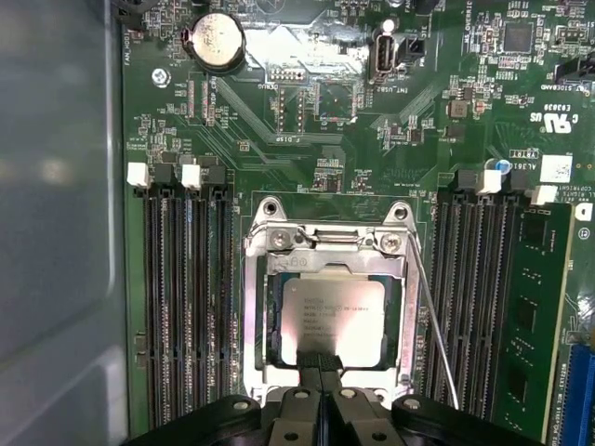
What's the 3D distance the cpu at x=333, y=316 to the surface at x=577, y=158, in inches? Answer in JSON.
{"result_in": 5.0}
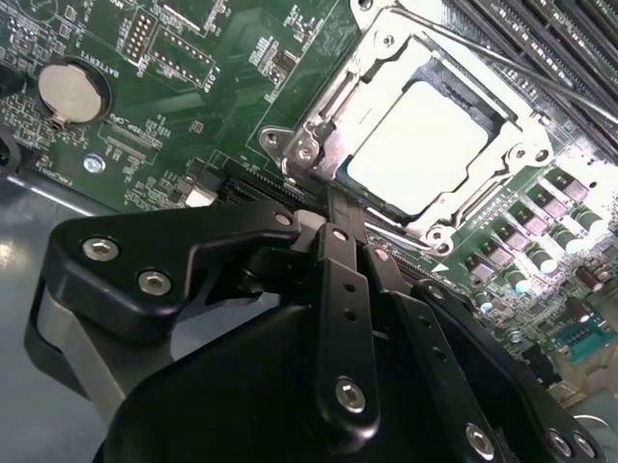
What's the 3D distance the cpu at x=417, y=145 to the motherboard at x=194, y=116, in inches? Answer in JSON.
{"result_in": 3.3}
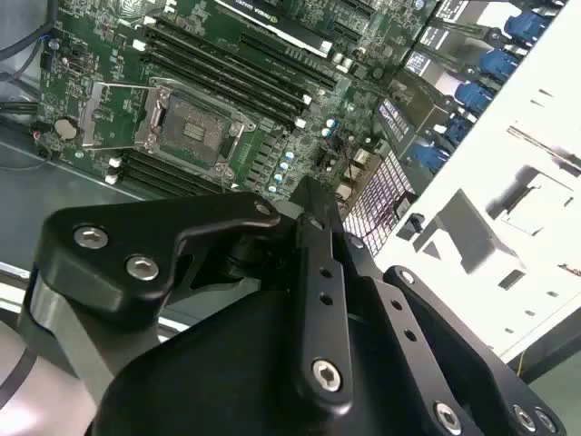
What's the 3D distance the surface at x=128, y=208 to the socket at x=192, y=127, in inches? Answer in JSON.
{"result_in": 10.8}
